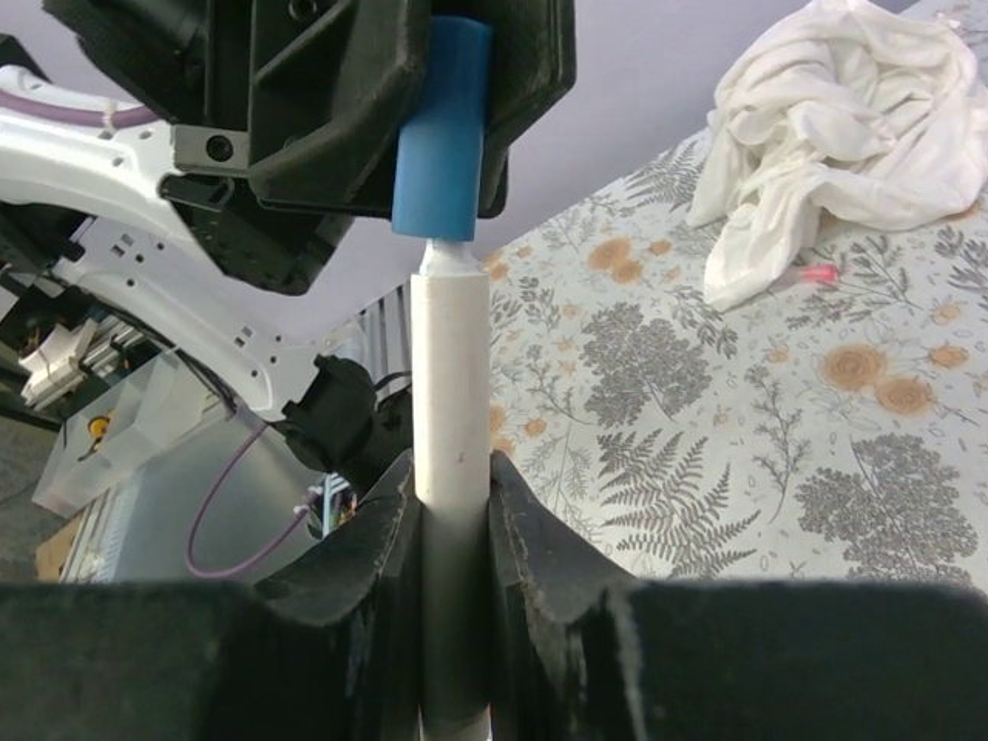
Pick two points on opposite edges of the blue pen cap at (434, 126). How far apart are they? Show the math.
Real span ≈ 1.2 cm
Opposite edges: (404, 123), (483, 132)
Span in pixels = √((483 − 404)² + (132 − 123)²) = 80 px
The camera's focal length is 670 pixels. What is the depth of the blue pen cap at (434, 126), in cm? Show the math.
Depth = focal length × real span ÷ span in pixels = 670 × 1.2 ÷ 80 = 10.1 cm
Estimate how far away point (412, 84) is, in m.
0.09
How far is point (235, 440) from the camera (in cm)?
86.0
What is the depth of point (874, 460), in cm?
41.8
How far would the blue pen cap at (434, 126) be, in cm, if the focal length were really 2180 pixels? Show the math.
Depth = focal length × real span ÷ span in pixels = 2180 × 1.2 ÷ 80 = 32.7 cm
